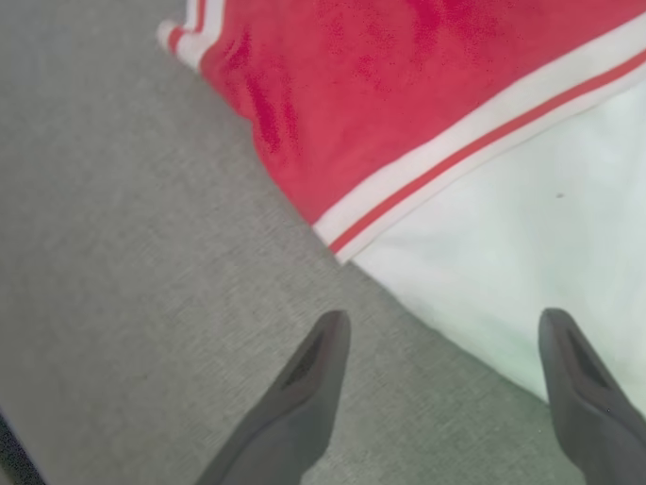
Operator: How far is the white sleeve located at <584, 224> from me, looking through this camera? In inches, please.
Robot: 6.0 inches.
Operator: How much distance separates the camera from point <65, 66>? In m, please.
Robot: 0.208 metres.
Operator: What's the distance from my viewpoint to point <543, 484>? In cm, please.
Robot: 15.2 centimetres.
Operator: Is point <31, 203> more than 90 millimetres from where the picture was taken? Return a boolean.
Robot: True
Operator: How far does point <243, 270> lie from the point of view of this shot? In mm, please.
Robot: 183 millimetres.
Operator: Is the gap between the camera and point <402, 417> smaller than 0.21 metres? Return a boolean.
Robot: True
